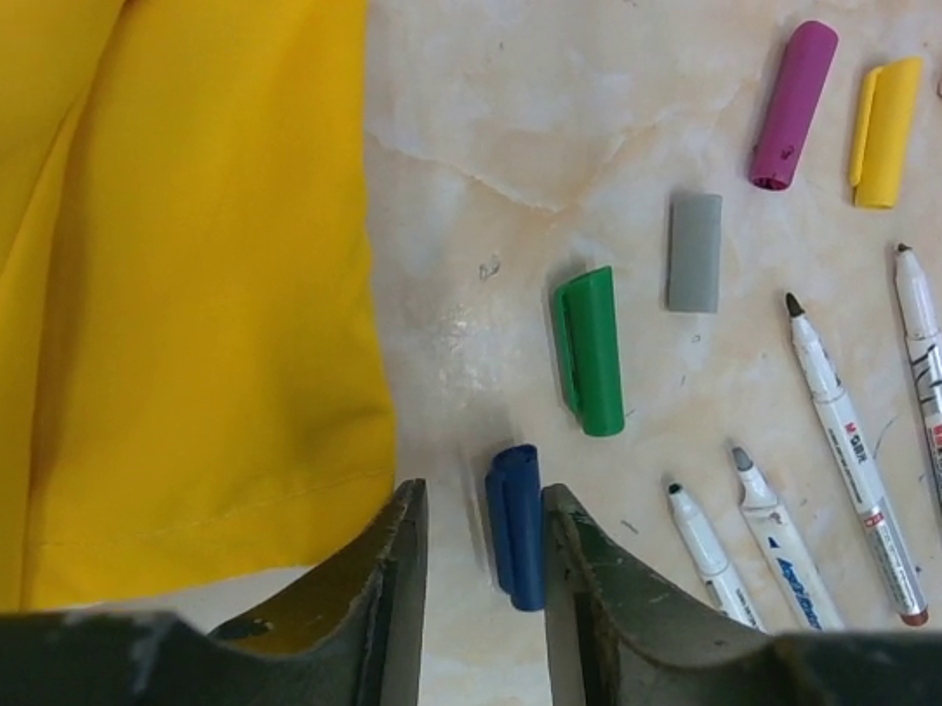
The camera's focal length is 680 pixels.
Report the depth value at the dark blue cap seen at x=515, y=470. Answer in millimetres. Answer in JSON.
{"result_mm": 164}

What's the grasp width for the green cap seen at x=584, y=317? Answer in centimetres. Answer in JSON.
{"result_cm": 1.4}

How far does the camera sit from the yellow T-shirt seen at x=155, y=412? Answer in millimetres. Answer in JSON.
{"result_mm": 123}

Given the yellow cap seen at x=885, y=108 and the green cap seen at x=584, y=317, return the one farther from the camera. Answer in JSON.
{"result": "yellow cap"}

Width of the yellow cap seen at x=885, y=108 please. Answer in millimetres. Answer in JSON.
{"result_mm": 14}

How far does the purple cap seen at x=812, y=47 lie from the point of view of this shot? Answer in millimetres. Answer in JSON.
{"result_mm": 178}

